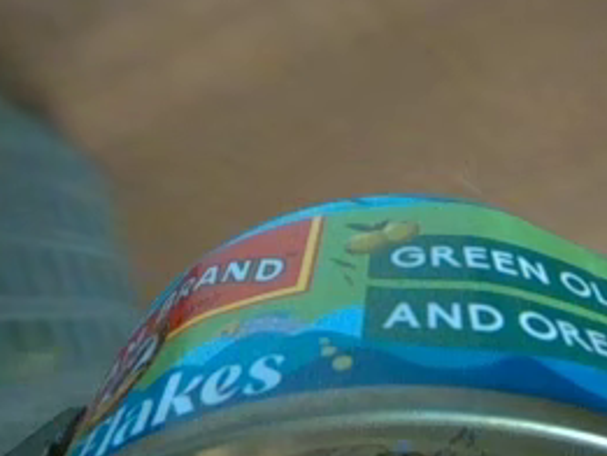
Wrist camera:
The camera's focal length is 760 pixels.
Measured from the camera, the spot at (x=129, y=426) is 0.07m away.
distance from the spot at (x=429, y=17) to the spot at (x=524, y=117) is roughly 0.08m
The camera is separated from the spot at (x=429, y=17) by 0.45m.
